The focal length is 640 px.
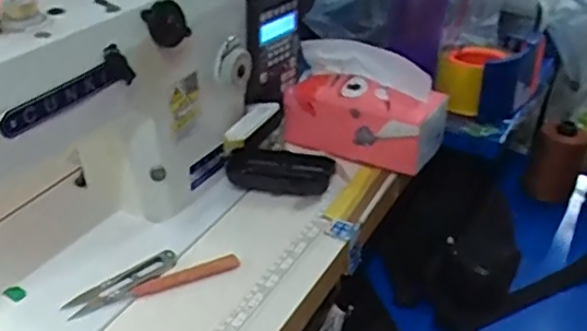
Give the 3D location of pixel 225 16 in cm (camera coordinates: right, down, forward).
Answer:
(-6.5, -14.1, 60.8)

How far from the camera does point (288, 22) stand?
0.70 metres

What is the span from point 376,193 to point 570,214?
13.97 inches

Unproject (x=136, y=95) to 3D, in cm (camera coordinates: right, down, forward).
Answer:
(-12.9, -5.8, 52.5)

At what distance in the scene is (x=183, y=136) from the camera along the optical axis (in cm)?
60.9

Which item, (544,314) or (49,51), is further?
(544,314)

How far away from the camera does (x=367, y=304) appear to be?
2.353 ft

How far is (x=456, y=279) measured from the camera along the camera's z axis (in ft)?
2.53

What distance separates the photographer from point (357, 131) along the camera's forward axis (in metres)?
0.69

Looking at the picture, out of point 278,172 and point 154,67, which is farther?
point 278,172

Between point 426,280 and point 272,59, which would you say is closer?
point 272,59

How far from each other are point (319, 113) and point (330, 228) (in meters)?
0.15

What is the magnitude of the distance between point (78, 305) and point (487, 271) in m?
0.47

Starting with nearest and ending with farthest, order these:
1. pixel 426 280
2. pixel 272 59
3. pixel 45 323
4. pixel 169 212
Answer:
pixel 45 323
pixel 169 212
pixel 272 59
pixel 426 280

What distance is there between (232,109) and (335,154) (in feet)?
0.46

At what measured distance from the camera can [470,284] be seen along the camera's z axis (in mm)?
772

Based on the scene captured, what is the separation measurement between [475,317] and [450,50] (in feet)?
1.06

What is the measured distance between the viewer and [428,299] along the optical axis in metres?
0.78

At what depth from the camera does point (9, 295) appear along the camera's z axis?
537mm

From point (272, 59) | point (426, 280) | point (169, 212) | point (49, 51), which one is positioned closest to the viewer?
point (49, 51)

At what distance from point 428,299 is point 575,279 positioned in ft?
0.67

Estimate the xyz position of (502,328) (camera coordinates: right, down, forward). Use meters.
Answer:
(0.243, 0.190, 0.749)

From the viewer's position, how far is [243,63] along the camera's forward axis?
616 mm
